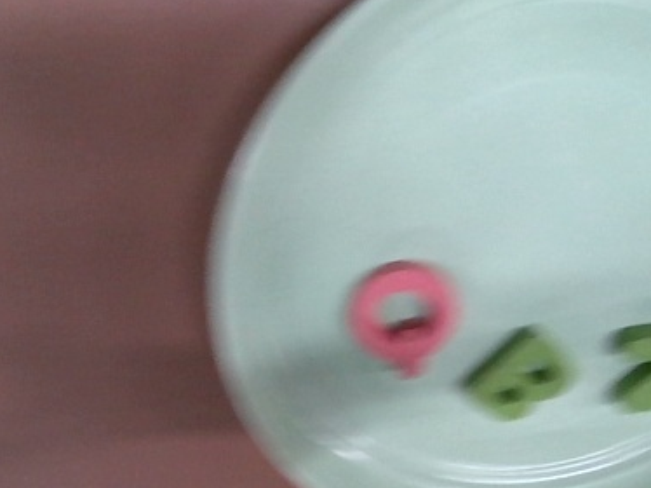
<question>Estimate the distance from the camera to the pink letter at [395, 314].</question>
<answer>8.5 inches</answer>
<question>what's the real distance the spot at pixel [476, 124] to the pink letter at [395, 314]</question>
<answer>2.5 inches</answer>
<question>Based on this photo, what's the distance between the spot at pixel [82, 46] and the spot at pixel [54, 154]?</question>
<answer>1.3 inches</answer>
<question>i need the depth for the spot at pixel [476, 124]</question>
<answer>7.7 inches</answer>
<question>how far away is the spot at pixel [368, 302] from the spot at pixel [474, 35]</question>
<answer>3.2 inches</answer>
